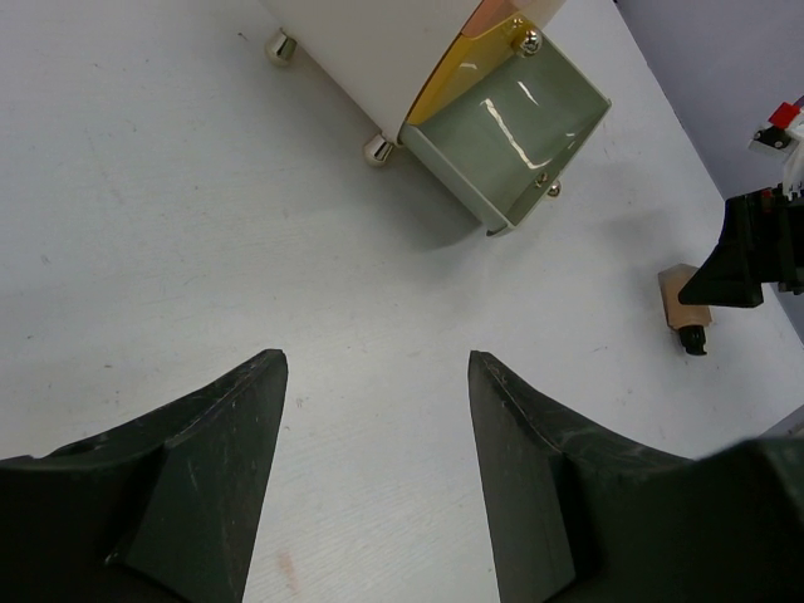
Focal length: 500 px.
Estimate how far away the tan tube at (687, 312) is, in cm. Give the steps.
True size ~ 10.2 cm
Endpoints: (672, 266), (701, 354)
Apparent size = sqrt((701 - 672)**2 + (354 - 266)**2) = 93 px
Depth = focal length * true size / apparent size = 500 * 10.2 / 93 = 54.8 cm
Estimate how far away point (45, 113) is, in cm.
34.7
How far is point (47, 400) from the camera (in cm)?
29.4
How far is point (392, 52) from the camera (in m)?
0.318
